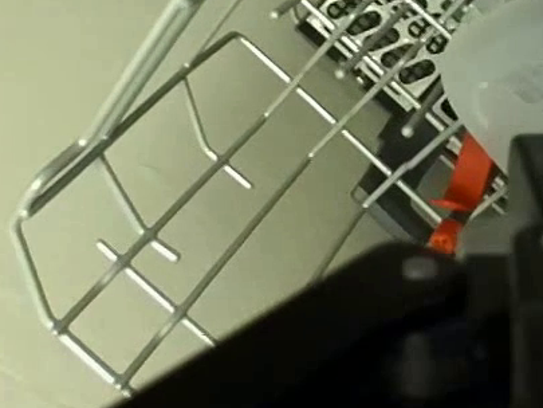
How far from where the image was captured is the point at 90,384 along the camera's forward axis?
0.557 m

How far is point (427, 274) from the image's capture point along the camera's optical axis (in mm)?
119

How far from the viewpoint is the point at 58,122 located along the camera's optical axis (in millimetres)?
655

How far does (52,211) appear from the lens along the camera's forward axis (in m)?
0.612

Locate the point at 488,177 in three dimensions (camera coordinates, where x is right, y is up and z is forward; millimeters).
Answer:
(89, 11, 397)

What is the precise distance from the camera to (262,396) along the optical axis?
10.0 centimetres

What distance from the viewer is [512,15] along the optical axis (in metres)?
0.324

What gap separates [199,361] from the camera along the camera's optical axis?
0.107 m

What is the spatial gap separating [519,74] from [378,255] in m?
0.233

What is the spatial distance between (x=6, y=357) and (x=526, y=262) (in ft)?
1.500

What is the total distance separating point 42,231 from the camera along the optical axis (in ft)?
1.965

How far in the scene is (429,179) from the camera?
519 millimetres

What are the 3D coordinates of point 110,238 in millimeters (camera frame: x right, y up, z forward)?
(-96, -20, 618)

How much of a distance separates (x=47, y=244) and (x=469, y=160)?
0.955ft

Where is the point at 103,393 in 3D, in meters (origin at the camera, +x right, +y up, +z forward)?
(-0.089, -0.101, 0.558)
